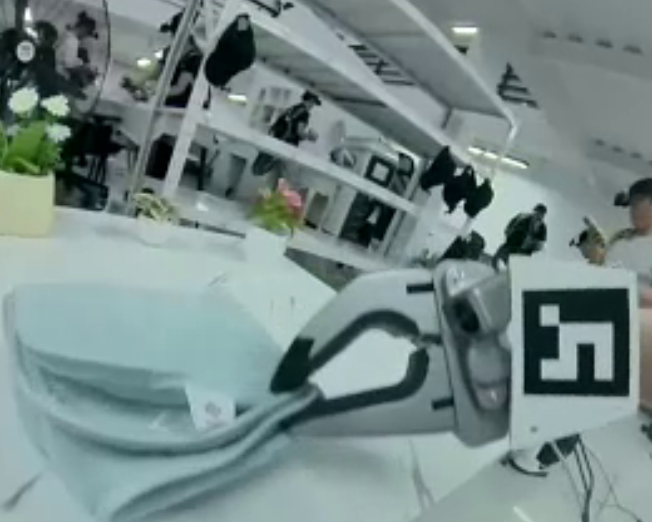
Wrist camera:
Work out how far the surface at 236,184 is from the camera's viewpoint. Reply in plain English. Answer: From where the picture was taken, the surface at 236,184 is about 5.889 m away.
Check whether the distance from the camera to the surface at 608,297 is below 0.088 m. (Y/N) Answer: N.
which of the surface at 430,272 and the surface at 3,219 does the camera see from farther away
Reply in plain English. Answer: Measured from the camera, the farther of the surface at 430,272 and the surface at 3,219 is the surface at 3,219.
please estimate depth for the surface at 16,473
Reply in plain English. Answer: The camera is separated from the surface at 16,473 by 0.134 m.
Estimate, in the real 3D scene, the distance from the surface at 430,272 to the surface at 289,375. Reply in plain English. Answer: The distance from the surface at 430,272 to the surface at 289,375 is 0.100 m.
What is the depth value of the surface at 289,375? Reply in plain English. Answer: The surface at 289,375 has a depth from the camera of 0.208 m.
